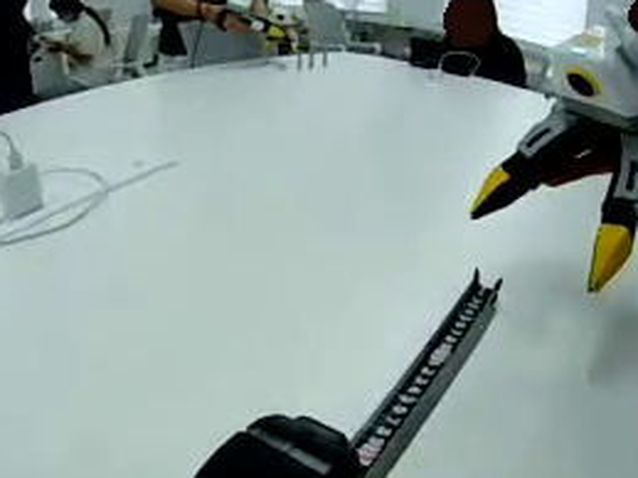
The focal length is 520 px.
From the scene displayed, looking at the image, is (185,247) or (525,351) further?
(185,247)

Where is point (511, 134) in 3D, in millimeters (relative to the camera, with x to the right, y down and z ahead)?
(387, -225, 997)

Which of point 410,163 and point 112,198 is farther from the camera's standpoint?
point 410,163

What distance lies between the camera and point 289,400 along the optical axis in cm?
28.7

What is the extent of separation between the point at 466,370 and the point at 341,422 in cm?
10.0

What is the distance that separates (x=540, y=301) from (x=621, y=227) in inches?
4.35

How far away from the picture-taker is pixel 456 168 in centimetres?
72.0

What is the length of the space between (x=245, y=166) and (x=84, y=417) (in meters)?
0.434

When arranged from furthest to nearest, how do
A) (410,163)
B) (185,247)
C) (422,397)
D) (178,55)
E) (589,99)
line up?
(178,55), (410,163), (185,247), (589,99), (422,397)

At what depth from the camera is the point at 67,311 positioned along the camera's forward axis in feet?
1.136

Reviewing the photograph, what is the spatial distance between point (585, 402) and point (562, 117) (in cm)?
21.6

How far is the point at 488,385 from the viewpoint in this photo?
0.314m

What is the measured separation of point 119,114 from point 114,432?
0.781 metres

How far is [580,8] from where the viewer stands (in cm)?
472.1

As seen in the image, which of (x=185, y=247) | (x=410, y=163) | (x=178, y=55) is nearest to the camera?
(x=185, y=247)

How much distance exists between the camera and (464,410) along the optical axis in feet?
0.958

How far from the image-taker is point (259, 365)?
31.2 centimetres

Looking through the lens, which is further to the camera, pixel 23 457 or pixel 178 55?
pixel 178 55

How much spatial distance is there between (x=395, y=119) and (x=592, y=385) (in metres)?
0.716

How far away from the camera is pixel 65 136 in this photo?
77.6cm

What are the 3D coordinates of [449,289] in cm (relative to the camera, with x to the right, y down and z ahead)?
(10.6, 3.8, 41.6)

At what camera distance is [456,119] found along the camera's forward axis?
3.416ft

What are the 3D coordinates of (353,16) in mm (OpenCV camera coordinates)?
(461, -2653, 5768)
